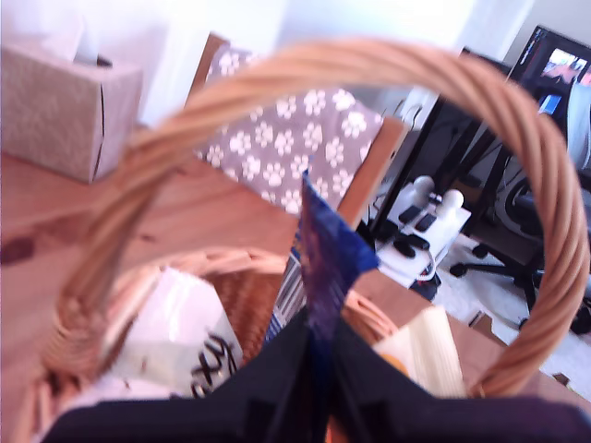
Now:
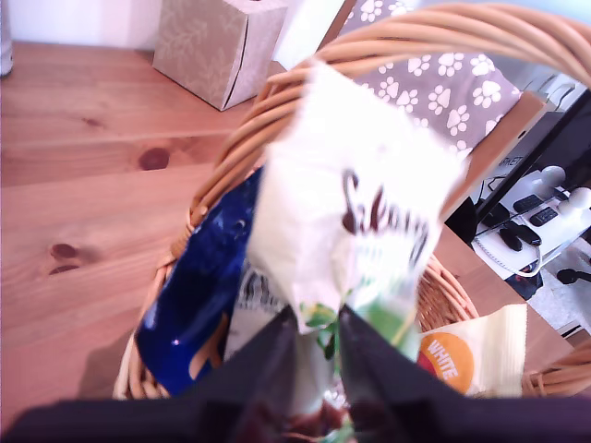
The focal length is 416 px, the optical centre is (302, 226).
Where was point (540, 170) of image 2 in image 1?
[412, 182]
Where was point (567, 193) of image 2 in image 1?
[439, 198]
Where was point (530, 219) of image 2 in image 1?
[415, 227]
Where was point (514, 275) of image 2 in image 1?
[416, 281]
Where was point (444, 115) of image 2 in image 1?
[321, 150]
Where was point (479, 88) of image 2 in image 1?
[346, 120]
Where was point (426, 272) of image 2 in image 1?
[345, 307]
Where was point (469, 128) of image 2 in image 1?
[346, 158]
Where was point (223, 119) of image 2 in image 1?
[93, 192]
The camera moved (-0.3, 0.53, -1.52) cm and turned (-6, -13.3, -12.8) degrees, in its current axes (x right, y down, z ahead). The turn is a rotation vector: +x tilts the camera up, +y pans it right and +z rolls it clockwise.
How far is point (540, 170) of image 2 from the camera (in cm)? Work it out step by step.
Match in image 1: (412, 182)
Lens distortion: small
With the camera's turn undone = (412, 182) rotated by (6, 13.3, 12.8) degrees = (539, 171)
Shift in x = 539 - 540 = -1 px, too small to triangulate
Depth ≈ 165.6 cm
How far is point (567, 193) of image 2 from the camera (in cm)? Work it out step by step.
Match in image 1: (439, 198)
Lens distortion: small
With the camera's turn undone = (439, 198) rotated by (6, 13.3, 12.8) degrees = (567, 195)
Shift in y = 195 - 193 = 2 px, too small to triangulate
Depth ≈ 155.6 cm
